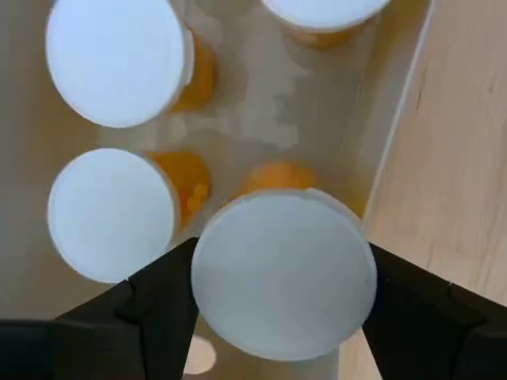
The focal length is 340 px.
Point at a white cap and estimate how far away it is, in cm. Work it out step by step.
Location: (207, 277)
Opposite edges: (191, 274), (376, 274)
Apparent span = 376 - 191 = 185 px
Real span ≈ 4.3 cm
Distance from the camera = focal length × real span / apparent span = 340 × 4.3 / 185 = 7.9 cm
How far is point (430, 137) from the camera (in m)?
0.156
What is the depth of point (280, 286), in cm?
8.1
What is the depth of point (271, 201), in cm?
7.9
